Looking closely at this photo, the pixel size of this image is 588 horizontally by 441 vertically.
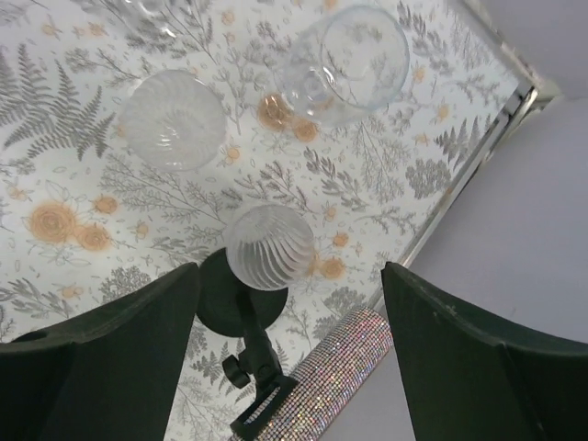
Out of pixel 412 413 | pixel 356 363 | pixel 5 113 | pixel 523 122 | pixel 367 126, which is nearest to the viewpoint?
pixel 412 413

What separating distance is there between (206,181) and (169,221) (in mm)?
61

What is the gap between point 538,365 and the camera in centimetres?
5.5

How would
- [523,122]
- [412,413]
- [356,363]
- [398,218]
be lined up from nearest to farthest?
[412,413]
[356,363]
[398,218]
[523,122]

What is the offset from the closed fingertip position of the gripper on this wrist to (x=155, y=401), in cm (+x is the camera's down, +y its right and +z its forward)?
(3.2, -3.9, -4.6)

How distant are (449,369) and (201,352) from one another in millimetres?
409

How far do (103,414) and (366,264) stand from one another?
0.42m

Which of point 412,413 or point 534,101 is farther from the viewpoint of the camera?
point 534,101

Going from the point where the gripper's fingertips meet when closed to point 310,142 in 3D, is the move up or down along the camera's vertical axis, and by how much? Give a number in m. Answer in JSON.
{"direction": "up", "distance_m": 0.115}

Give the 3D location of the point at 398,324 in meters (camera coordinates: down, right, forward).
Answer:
(0.036, 0.037, 0.128)

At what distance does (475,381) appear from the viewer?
7.4cm

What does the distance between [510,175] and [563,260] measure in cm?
16.3

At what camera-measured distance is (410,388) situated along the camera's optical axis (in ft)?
0.38

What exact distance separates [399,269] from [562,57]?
1.575ft

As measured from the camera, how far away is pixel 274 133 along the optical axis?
0.41 metres

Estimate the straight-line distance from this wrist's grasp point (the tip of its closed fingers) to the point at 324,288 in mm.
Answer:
330

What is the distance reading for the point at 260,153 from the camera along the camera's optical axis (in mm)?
414

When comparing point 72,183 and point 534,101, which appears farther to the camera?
point 534,101

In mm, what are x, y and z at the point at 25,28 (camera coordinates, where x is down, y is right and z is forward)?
(-184, -253, 336)

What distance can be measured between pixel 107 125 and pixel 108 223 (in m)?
0.10

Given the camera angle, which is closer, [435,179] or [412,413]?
[412,413]

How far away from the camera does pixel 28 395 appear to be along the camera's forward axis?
56mm

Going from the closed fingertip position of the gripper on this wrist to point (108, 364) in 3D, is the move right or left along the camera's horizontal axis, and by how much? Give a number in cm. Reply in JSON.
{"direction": "left", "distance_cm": 3.9}

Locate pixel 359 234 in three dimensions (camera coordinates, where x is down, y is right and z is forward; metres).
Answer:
(0.013, 0.084, 0.467)

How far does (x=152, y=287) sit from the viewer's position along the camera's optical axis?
0.11 metres

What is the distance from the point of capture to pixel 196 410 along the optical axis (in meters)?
0.46

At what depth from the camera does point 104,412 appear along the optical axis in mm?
76
